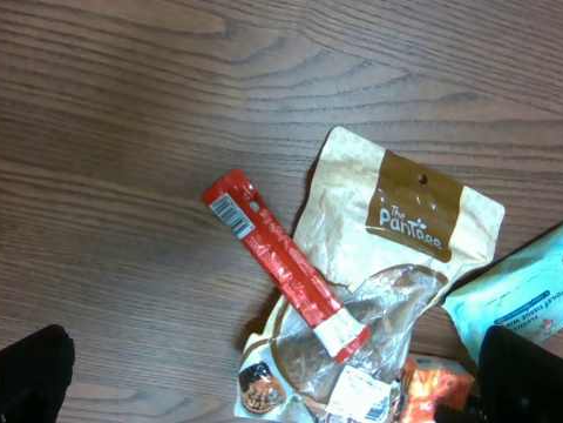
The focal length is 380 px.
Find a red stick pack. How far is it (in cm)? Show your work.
Location: (286, 264)
Edges: (218, 181), (356, 351)
Size in pixels = √((356 − 218)² + (351 − 181)²) = 219 px
Real size ≈ 15.7 cm
Depth = focal length × real size ÷ size in pixels = 380 × 15.7 ÷ 219 = 27.2 cm
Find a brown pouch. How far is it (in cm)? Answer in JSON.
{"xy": [408, 223], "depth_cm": 26.4}
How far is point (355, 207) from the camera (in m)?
0.26
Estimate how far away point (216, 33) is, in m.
0.24
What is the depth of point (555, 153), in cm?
29.2
